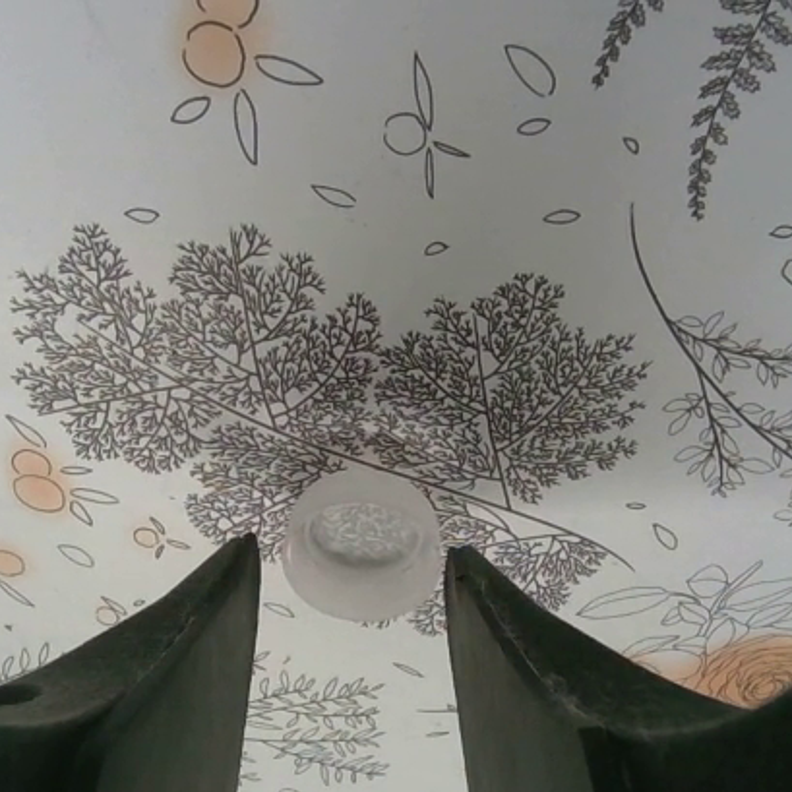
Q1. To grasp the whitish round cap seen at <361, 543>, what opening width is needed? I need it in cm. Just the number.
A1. 3.3

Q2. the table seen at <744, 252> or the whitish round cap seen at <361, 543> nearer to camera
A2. table

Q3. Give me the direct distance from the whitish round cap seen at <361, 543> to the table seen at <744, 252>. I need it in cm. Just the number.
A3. 9.0

